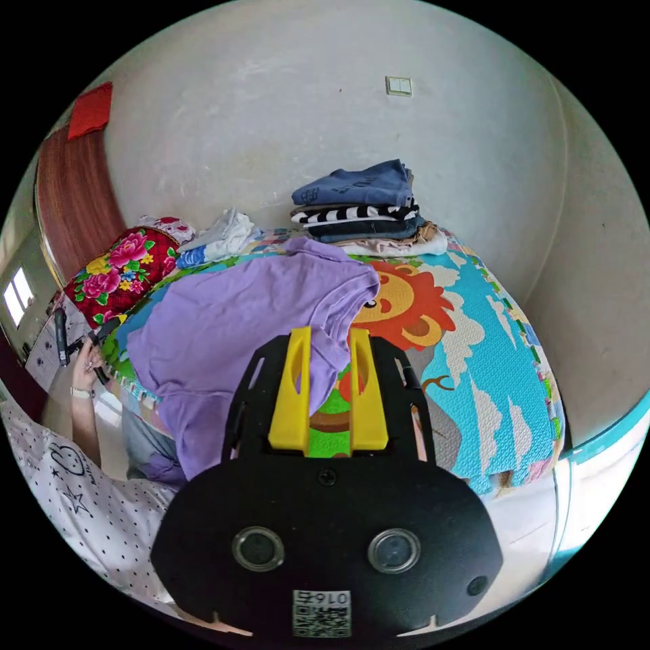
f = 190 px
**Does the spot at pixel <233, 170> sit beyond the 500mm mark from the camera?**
yes

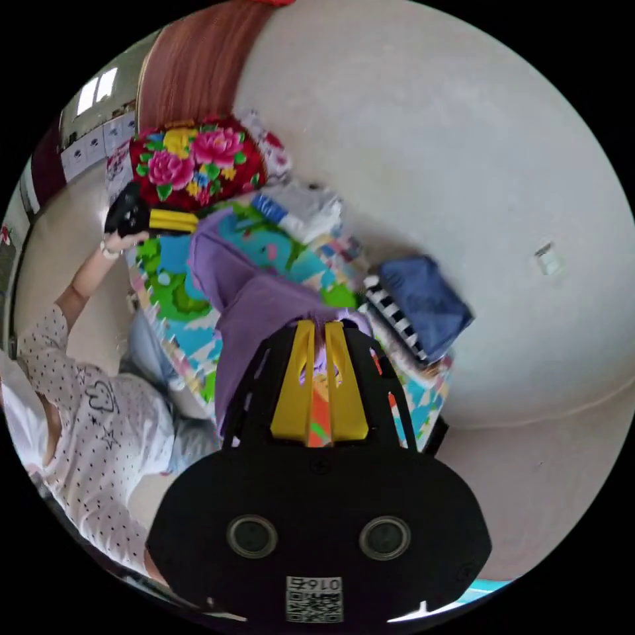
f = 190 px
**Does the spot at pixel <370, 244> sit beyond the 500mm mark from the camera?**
yes

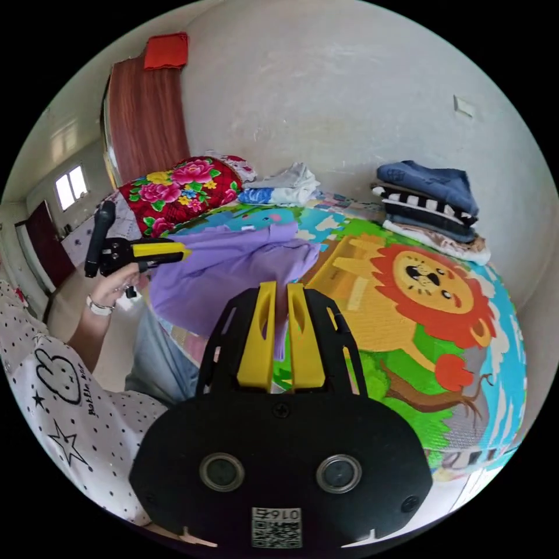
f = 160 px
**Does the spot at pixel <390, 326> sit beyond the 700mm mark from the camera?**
no

